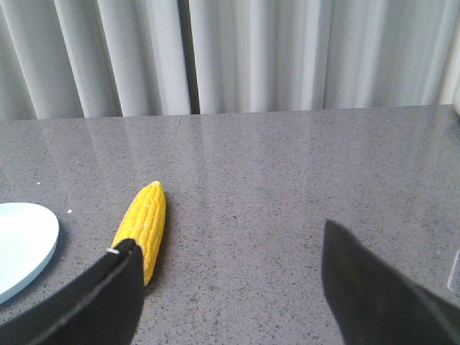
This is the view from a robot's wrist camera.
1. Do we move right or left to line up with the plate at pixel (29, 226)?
Left
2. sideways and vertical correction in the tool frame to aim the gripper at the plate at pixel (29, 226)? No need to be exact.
26 cm to the left / 17 cm down
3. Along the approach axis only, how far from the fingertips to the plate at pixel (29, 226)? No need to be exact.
31 cm
